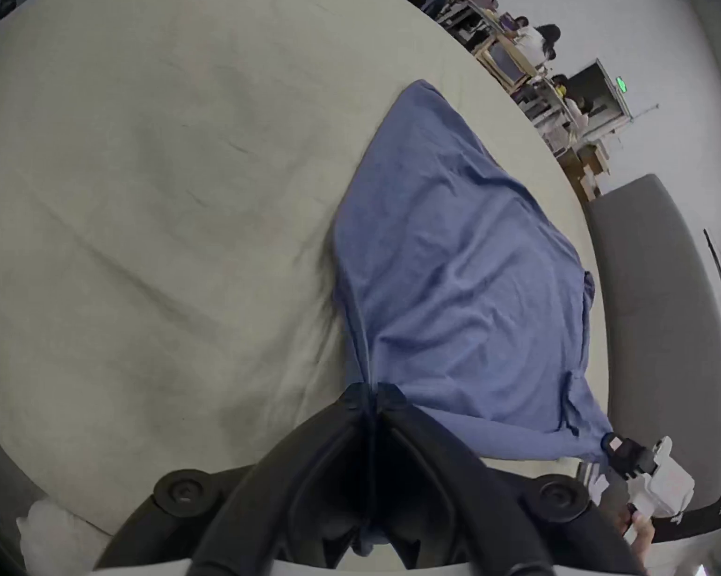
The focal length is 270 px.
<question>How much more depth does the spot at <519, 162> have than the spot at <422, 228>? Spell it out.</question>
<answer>Thirty centimetres</answer>
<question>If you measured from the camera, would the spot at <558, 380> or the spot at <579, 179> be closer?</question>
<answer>The spot at <558, 380></answer>
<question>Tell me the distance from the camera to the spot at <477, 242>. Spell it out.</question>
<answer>Twenty-seven centimetres</answer>
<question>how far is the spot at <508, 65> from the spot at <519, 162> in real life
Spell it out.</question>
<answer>Two hundred thirty-five centimetres</answer>
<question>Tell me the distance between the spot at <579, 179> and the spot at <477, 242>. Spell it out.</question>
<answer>Five hundred fifty centimetres</answer>
